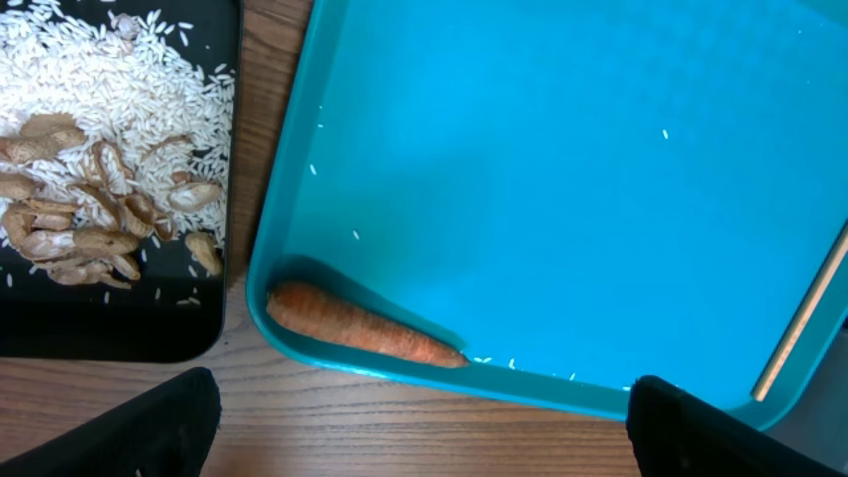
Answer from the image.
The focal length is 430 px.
Input: Work out how far left or right the orange carrot is from the claw. Answer in a sentence.
Output: Measured sideways from the fingers, the position of the orange carrot is 3.3 cm to the left.
Input: Along the direction of approach, how far does the orange carrot lie ahead of the tips? Answer in a sentence.
Output: The forward distance from the fingertips along the gripper's axis to the orange carrot is 12.4 cm.
